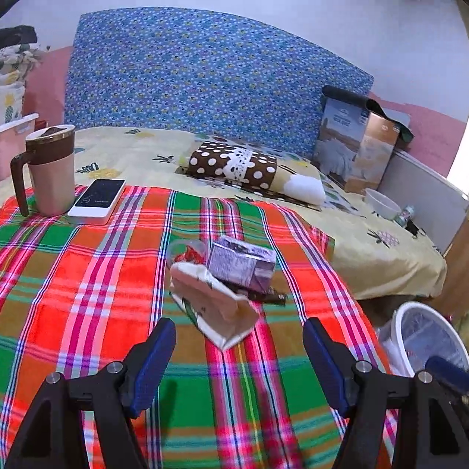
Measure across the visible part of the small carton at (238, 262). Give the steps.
Physical size ≈ 6.9 cm
Edge pixels: (210, 254), (273, 273)
Size in pixels = √((273 − 210)² + (273 − 254)²) = 66 px
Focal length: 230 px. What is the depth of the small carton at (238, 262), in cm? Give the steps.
Distance = focal length × physical size ÷ size in pixels = 230 × 6.9 ÷ 66 = 24.0 cm
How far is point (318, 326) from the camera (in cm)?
10.5
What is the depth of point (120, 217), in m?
0.307
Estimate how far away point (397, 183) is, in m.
1.107
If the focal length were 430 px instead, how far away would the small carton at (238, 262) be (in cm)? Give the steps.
Distance = focal length × physical size ÷ size in pixels = 430 × 6.9 ÷ 66 = 45.0 cm
